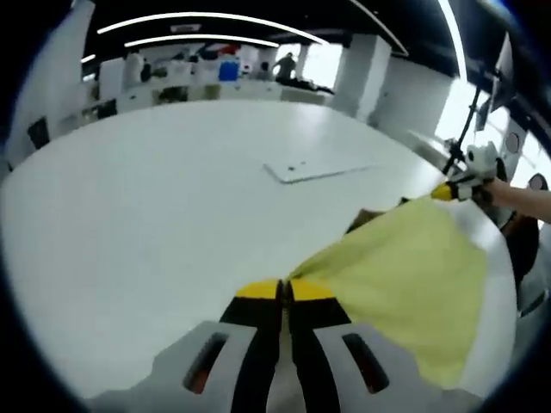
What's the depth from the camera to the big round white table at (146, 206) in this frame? Around 16.2 cm.
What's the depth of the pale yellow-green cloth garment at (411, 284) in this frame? Around 13.0 cm.
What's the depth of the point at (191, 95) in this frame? Around 330.9 cm.
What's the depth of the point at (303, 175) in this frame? Around 26.5 cm.
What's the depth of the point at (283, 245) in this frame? Around 16.3 cm.
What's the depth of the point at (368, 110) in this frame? Around 355.0 cm.
